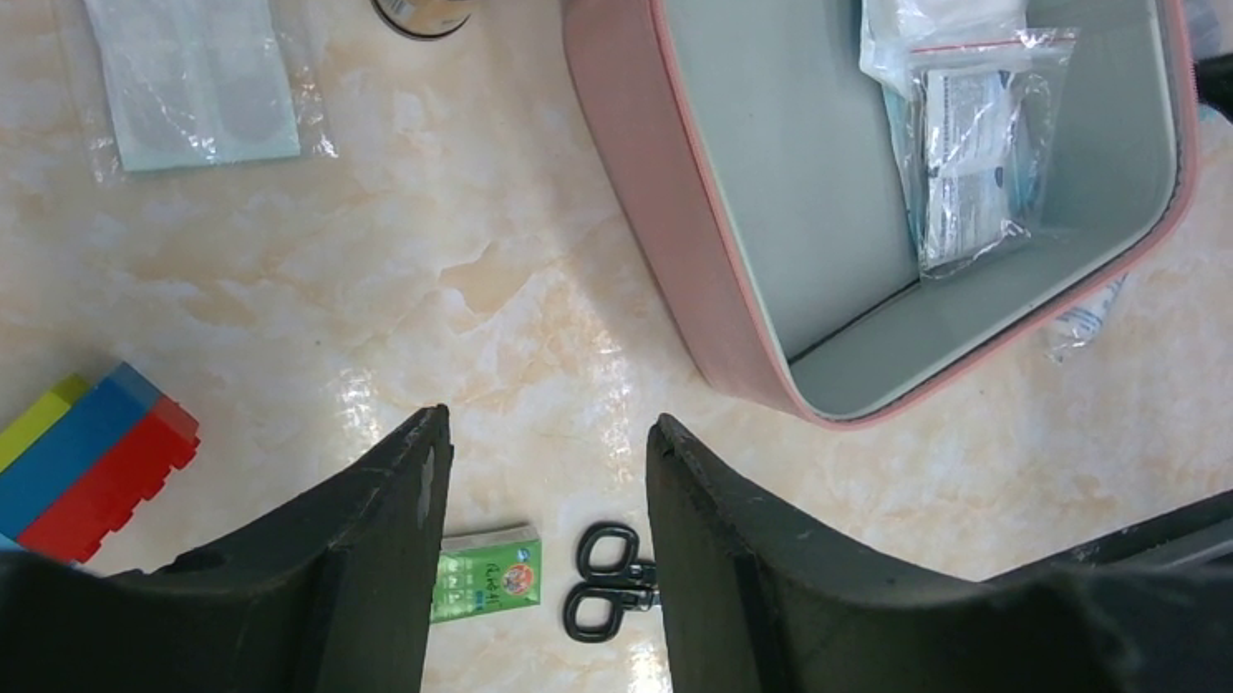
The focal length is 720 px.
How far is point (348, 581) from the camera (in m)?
0.075
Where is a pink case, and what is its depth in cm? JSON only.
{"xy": [620, 53], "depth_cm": 27.4}
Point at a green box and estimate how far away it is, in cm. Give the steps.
Position in the image: (488, 562)
Opposite edges: (478, 535), (490, 612)
Size in the image = √((490 - 478)² + (612 - 535)²) = 78 px
Real size ≈ 3.7 cm
Depth = focal length · real size / size in the image = 720 · 3.7 / 78 = 34.2 cm
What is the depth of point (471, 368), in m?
0.329
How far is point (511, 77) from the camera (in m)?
0.316
